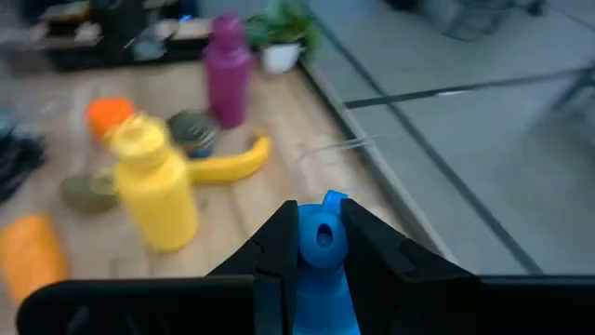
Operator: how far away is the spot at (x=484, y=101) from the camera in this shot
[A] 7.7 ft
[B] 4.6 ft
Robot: A
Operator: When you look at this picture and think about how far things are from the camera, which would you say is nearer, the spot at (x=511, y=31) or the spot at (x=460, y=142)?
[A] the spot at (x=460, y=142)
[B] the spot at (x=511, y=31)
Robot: A
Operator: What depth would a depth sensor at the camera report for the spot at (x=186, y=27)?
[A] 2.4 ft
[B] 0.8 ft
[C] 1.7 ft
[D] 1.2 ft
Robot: A
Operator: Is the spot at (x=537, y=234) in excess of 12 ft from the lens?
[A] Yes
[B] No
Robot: B
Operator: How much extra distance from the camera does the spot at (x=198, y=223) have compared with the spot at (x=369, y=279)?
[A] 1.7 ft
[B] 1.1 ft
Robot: B
